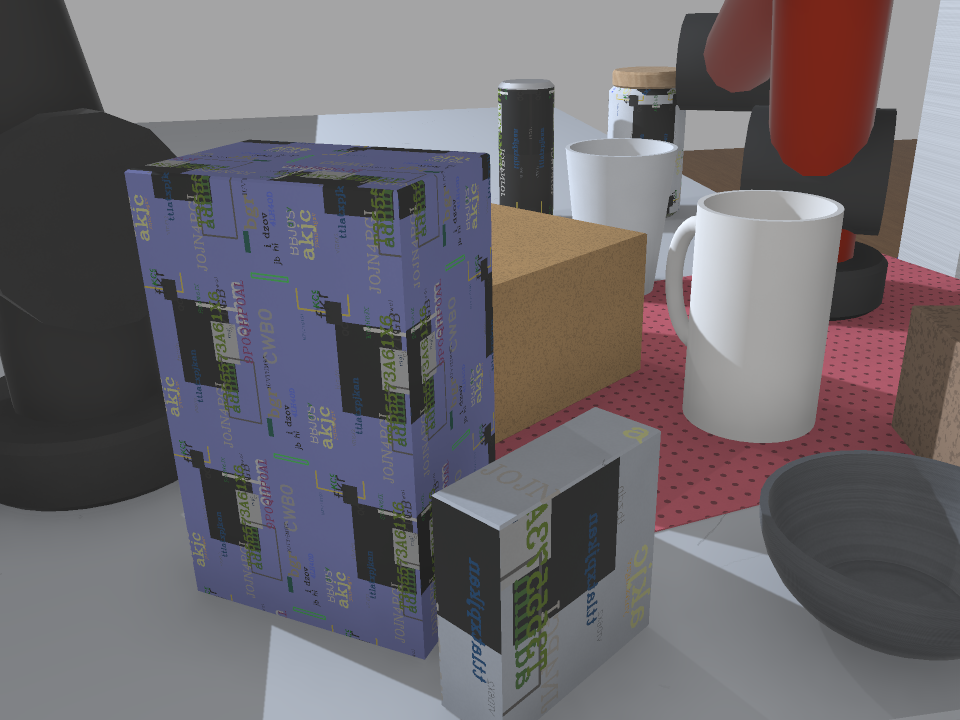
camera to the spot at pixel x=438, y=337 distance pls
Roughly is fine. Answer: 29 cm
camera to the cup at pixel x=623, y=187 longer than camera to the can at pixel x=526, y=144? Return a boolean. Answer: false
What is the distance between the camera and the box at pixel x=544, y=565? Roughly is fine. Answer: 27 cm
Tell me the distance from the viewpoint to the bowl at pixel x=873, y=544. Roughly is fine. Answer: 36 cm
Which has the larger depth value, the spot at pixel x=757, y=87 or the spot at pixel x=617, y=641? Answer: the spot at pixel x=757, y=87
